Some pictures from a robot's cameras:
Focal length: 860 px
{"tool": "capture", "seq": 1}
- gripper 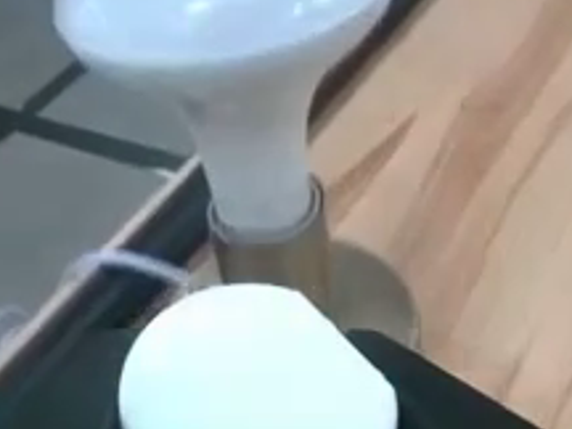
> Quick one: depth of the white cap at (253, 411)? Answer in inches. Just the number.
3.3
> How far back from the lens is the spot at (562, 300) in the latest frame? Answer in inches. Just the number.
13.5
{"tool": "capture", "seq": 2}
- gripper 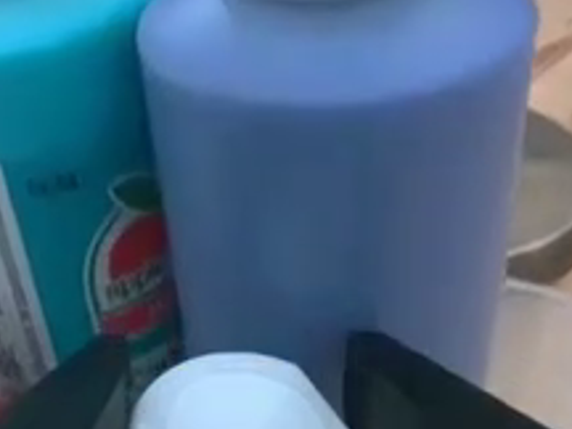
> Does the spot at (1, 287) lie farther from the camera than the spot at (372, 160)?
Yes
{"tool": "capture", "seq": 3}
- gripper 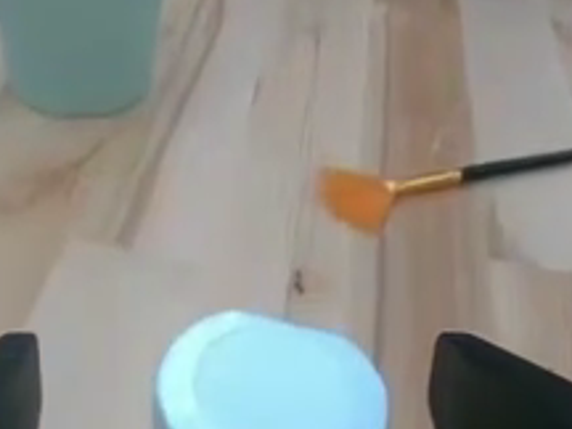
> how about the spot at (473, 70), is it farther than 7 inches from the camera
Yes
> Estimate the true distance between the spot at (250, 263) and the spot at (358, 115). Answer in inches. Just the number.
4.1
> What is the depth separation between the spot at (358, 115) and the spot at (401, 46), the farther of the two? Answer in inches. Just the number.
2.1
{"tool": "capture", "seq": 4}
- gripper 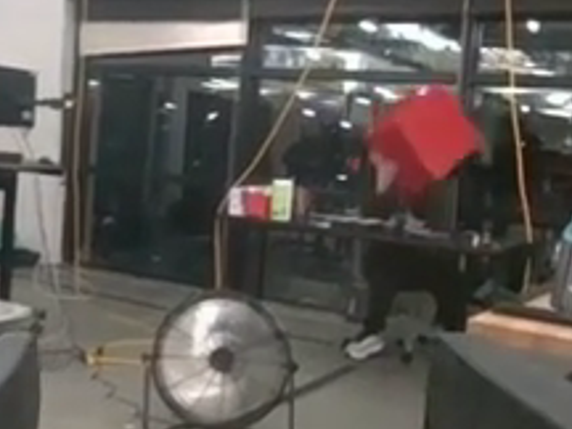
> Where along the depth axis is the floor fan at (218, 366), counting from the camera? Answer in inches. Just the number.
128.3
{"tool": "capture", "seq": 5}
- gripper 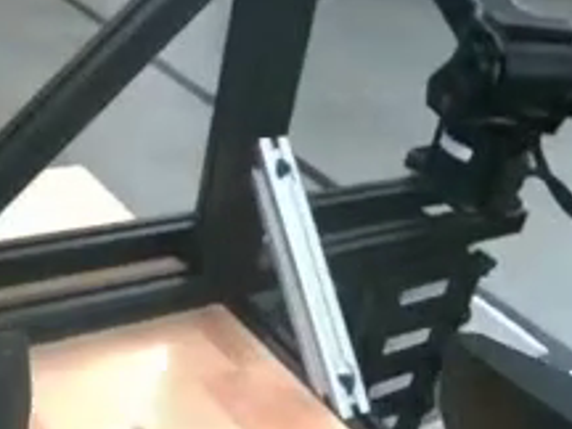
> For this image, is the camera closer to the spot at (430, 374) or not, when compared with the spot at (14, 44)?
Yes
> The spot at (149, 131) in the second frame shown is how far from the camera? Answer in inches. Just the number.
4.7
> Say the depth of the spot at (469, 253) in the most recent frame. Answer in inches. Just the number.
25.2
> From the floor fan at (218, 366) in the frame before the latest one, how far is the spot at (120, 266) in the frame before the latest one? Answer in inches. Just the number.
84.1
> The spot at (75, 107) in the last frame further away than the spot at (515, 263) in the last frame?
No
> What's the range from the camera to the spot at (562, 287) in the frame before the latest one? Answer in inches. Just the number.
82.9
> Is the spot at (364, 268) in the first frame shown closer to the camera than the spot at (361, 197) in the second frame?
No
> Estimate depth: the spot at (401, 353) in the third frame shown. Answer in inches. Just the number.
9.7
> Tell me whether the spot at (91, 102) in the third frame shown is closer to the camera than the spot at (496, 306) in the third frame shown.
No
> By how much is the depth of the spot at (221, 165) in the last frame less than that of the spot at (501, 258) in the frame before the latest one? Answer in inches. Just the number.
135.5
